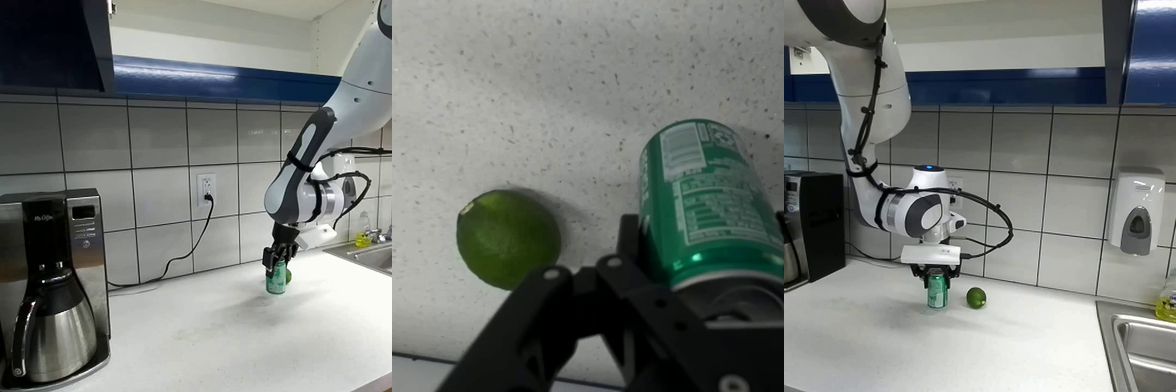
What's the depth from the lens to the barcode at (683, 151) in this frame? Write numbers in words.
one hundred sixty-four millimetres
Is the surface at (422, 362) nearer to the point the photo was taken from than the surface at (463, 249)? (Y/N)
N
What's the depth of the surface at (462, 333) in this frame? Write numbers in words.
three hundred eighty-two millimetres
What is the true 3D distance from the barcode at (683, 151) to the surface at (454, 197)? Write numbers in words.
one hundred seventy-six millimetres
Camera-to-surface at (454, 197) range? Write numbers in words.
two hundred eighty-one millimetres
